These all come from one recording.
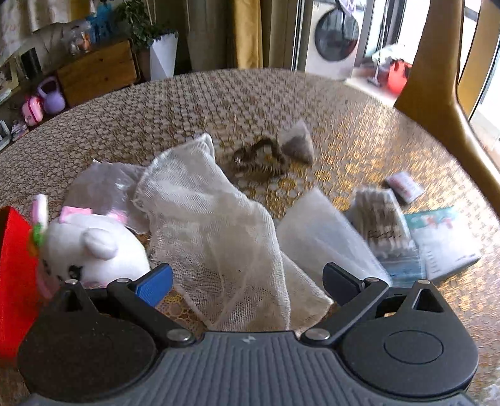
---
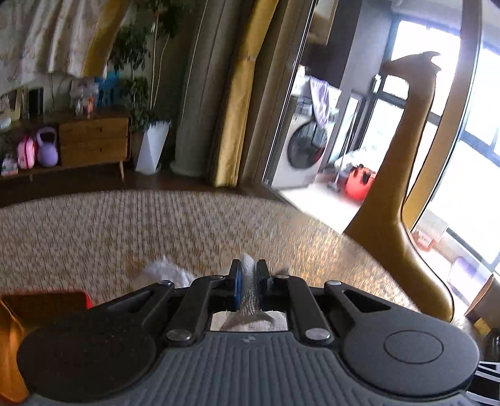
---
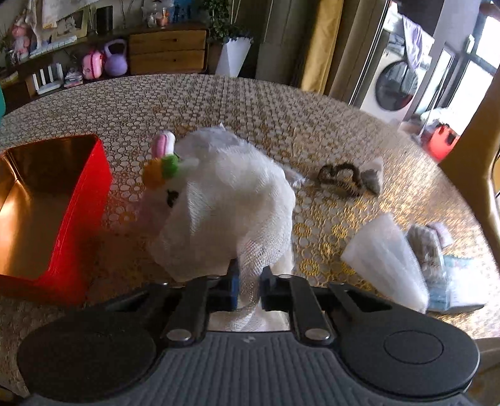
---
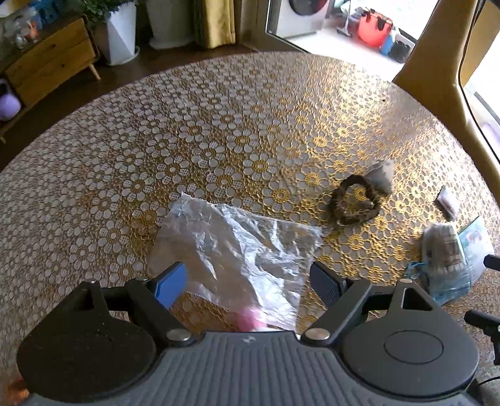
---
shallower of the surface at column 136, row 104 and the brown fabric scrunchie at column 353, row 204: brown fabric scrunchie at column 353, row 204
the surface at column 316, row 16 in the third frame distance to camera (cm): 106.7
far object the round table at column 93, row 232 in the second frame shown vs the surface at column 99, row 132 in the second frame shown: surface at column 99, row 132 in the second frame shown
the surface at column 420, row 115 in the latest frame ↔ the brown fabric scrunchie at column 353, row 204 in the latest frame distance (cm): 32.3
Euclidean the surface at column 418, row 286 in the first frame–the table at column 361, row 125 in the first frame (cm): 40.6
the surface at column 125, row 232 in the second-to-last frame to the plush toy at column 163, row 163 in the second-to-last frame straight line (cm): 11.1
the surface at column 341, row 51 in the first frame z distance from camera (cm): 151.5
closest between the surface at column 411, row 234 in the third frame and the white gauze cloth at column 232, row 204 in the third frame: white gauze cloth at column 232, row 204 in the third frame
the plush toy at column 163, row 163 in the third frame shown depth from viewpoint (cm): 17.4
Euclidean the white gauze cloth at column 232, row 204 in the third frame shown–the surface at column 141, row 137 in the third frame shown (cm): 28.9
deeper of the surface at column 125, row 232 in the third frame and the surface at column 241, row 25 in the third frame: surface at column 241, row 25 in the third frame
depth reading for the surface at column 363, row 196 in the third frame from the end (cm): 233.4
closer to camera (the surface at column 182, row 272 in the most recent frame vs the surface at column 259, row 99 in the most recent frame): surface at column 182, row 272 in the most recent frame
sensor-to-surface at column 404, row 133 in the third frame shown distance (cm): 190.7
